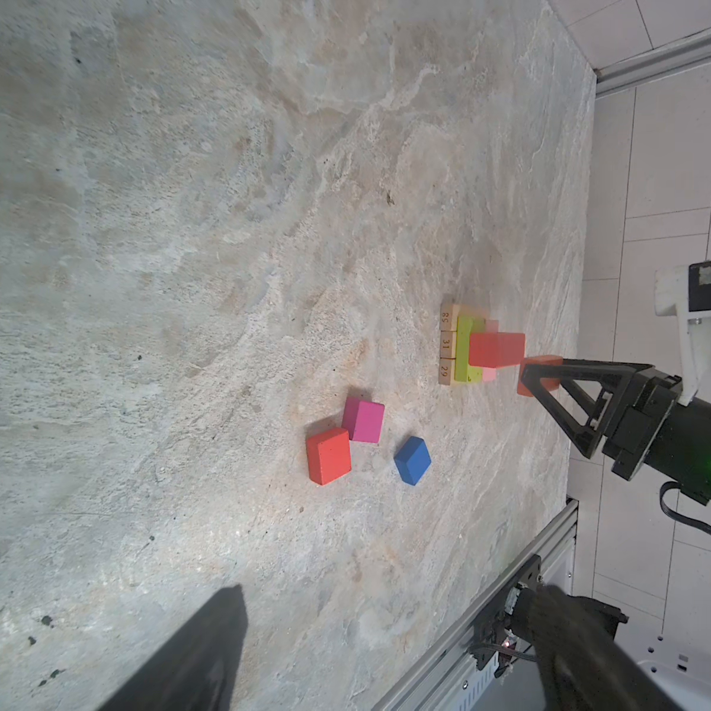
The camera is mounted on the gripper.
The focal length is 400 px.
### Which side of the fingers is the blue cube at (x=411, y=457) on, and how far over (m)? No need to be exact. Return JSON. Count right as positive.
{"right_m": 0.02}

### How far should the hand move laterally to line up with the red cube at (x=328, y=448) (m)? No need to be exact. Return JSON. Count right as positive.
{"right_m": -0.04}

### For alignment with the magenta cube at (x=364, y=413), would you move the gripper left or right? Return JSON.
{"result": "left"}

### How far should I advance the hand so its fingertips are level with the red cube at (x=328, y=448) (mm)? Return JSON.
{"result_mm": 171}

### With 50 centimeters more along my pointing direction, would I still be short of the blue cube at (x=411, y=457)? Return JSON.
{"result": false}

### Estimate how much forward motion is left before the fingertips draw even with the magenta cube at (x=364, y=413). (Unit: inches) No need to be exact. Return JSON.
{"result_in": 8}

